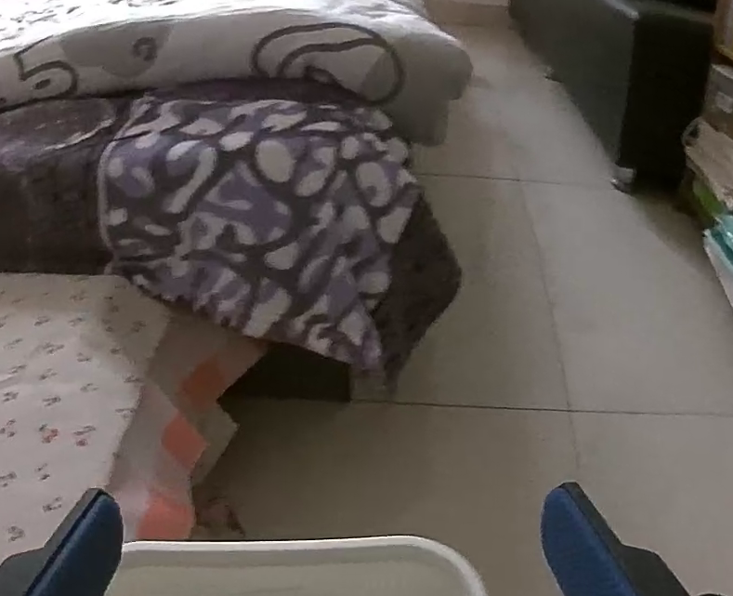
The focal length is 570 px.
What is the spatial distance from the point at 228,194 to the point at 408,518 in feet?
1.232

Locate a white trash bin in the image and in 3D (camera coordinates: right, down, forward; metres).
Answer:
(464, 591), at (0.052, 0.150, 0.266)

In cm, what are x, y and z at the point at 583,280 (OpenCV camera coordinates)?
(35.2, -3.3, 88.4)

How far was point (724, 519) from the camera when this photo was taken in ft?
1.790

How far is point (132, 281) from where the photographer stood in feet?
1.662

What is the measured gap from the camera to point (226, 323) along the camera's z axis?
0.486 meters

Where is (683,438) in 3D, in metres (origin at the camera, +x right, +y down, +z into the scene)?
(0.410, 0.171, 0.640)

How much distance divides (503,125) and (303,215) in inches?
41.10

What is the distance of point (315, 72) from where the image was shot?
54.0 cm

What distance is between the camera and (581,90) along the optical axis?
127.5 centimetres

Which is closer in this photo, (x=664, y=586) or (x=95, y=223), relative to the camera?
(x=664, y=586)

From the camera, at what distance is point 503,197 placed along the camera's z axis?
3.545 feet

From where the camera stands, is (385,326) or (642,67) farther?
(642,67)

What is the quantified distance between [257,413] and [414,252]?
0.304m

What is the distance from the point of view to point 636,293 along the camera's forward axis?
858 millimetres

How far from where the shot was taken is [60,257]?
505 millimetres

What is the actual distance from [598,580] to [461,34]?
2.282 m

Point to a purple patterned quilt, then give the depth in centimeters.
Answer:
(157, 163), 46.9 centimeters

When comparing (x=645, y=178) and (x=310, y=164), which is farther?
(x=645, y=178)
